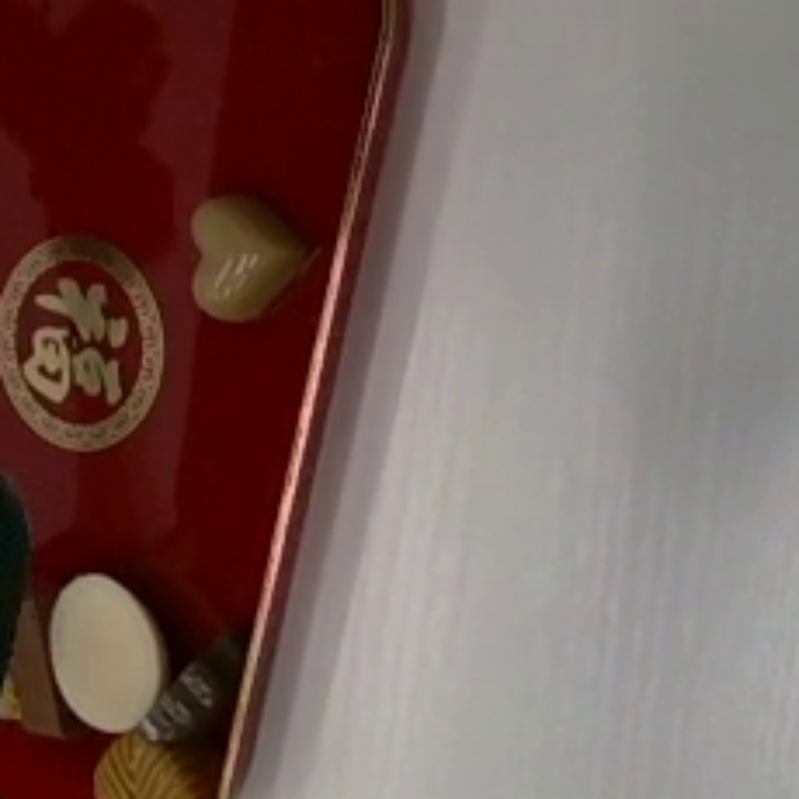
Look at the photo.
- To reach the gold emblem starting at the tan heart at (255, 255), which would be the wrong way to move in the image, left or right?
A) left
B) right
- B)
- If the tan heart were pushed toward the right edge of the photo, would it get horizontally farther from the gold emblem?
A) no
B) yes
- B)
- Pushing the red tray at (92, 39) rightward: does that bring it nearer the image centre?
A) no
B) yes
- B)
